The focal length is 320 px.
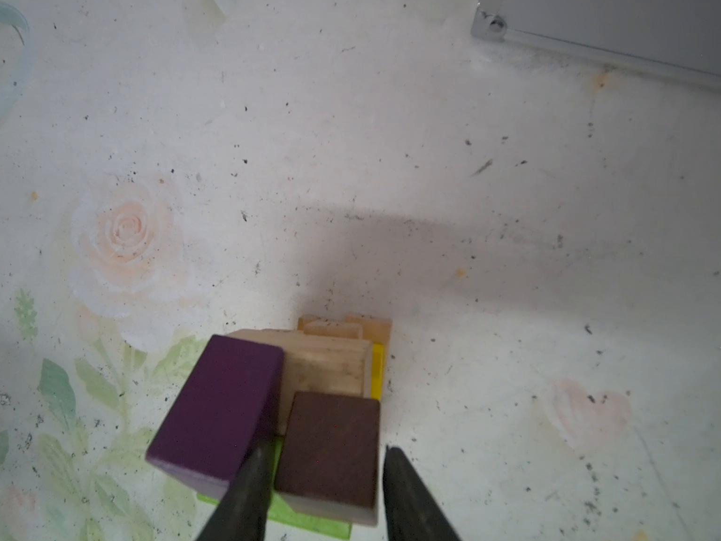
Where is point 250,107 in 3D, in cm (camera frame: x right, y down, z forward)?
(-6.7, -9.0, 18.6)

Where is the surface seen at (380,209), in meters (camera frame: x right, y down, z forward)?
(0.009, -0.031, 0.176)

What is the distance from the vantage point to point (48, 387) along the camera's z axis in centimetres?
20.7

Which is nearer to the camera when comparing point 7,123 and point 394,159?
point 394,159

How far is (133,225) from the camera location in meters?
0.20

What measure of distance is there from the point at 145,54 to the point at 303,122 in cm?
11.9

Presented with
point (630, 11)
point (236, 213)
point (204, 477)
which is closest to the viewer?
point (204, 477)

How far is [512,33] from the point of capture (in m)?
0.16

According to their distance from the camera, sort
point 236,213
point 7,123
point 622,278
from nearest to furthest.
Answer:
point 622,278
point 236,213
point 7,123

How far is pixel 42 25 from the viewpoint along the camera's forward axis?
207 millimetres

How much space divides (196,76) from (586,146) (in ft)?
0.71

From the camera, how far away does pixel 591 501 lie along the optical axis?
0.534 ft

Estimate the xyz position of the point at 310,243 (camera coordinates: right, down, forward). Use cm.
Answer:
(-3.0, -1.4, 18.1)

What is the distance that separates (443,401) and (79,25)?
32.5 centimetres

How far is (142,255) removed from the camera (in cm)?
19.6

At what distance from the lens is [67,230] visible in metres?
0.20

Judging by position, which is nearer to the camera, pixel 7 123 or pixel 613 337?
pixel 613 337

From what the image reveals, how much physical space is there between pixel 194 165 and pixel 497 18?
17.5 cm

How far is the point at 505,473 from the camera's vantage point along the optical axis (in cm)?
16.8

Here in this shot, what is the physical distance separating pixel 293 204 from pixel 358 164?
43 mm

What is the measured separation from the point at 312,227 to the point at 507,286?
0.11 m

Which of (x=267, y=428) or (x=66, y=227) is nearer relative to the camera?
(x=267, y=428)

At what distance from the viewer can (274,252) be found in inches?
7.24
